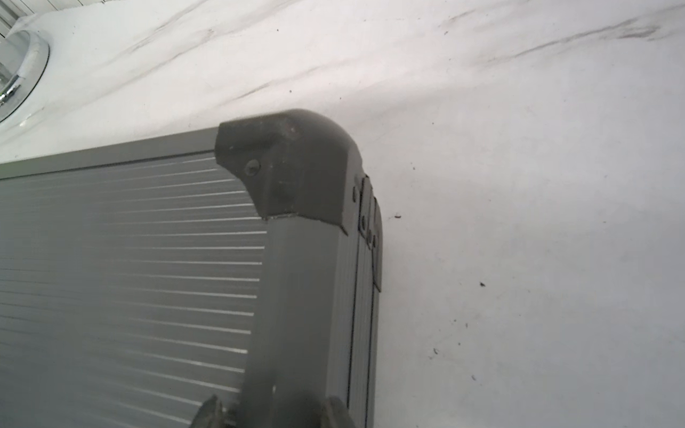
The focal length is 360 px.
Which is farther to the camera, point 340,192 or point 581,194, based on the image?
point 581,194

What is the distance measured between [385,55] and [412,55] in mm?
20

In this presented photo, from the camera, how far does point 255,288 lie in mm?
111

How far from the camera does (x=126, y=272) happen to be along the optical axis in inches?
4.99

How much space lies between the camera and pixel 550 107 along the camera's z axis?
0.756 ft

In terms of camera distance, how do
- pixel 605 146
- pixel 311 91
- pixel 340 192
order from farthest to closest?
pixel 311 91 → pixel 605 146 → pixel 340 192

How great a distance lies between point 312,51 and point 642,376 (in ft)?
0.918

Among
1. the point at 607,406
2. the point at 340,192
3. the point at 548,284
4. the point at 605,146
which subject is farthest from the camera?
the point at 605,146

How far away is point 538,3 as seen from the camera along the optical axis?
26.7 cm

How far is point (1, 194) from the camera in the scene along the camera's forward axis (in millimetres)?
176

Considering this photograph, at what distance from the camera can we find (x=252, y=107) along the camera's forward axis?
0.301m

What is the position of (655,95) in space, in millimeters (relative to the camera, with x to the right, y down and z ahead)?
(157, -57, 219)

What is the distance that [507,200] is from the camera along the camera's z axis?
212mm

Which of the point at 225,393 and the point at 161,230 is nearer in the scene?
the point at 225,393

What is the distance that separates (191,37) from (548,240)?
37.8 centimetres

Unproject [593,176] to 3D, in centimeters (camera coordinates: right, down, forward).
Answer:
(12.2, -1.7, 20.8)

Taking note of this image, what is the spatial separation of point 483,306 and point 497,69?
144mm

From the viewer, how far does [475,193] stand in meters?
0.218

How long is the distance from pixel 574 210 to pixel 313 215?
0.149 m

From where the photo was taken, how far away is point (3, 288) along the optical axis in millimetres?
143

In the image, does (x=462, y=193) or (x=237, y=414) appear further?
(x=462, y=193)

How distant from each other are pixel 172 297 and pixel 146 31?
0.426 meters

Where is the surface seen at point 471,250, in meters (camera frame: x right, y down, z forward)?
(0.065, 0.018, 0.204)
